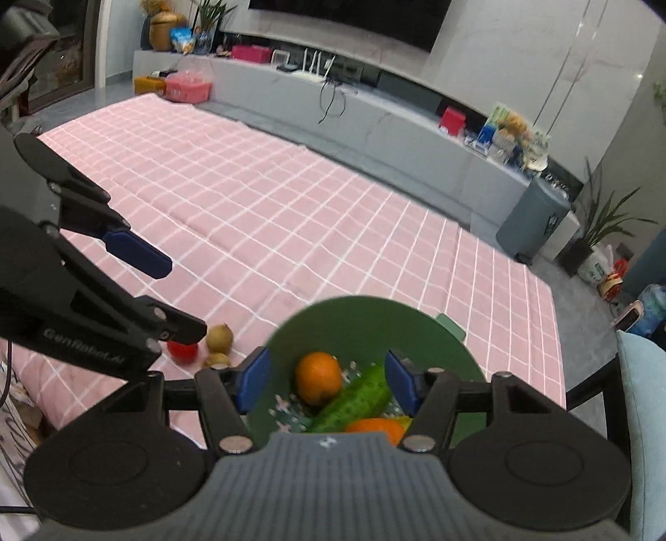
Let me know the depth of the spot at 144,265.
Answer:
18 cm
The spot at 495,306 is how far from the spot at 144,265?
Answer:
46 cm
Estimate the camera's range to the spot at 405,318.
Answer:
27 cm
How far off is the spot at 177,44 from the spot at 407,289?
Answer:
257 cm
In this picture, how far from the camera is the spot at 495,306?
Answer:
43 cm
The spot at 177,44: how much farther than the spot at 407,289?
Answer:
127 cm
i need the depth for the spot at 164,185
Answer:
42 cm
